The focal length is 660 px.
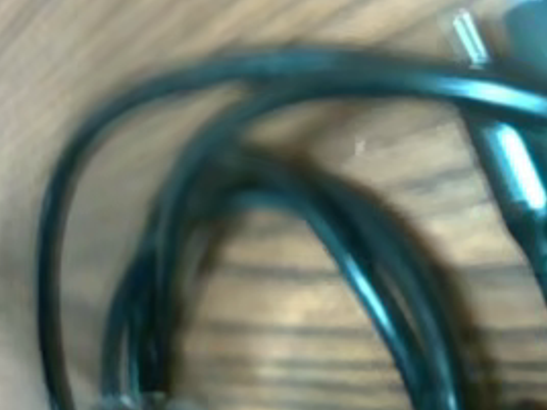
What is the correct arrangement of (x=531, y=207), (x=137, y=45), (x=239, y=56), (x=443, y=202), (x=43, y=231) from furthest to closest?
1. (x=43, y=231)
2. (x=137, y=45)
3. (x=239, y=56)
4. (x=443, y=202)
5. (x=531, y=207)

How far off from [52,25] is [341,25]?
97mm

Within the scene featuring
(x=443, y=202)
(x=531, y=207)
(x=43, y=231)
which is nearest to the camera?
(x=531, y=207)

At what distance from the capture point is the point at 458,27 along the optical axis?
94 mm

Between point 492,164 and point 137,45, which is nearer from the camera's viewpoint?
point 492,164

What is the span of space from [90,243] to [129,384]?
0.038 meters

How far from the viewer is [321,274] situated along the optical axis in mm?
120

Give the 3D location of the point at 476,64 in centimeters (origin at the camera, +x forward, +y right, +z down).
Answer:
(9.3, 2.9, -2.0)

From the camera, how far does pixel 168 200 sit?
0.459 feet

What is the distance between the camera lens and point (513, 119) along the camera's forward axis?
78mm

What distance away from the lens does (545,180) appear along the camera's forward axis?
0.078 metres

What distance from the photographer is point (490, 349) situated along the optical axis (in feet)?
0.321

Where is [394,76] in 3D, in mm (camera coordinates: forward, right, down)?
(93, 18, -18)

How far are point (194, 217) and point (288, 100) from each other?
0.118 ft

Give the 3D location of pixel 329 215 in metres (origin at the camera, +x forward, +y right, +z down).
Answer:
(0.109, 0.009, 0.002)

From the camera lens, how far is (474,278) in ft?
0.322

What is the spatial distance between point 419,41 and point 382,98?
0.036 feet

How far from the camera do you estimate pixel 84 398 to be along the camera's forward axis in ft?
0.623

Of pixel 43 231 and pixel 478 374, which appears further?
pixel 43 231

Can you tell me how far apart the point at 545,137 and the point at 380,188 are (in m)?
0.036

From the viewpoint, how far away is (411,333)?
0.338 ft

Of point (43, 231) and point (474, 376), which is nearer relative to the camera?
point (474, 376)
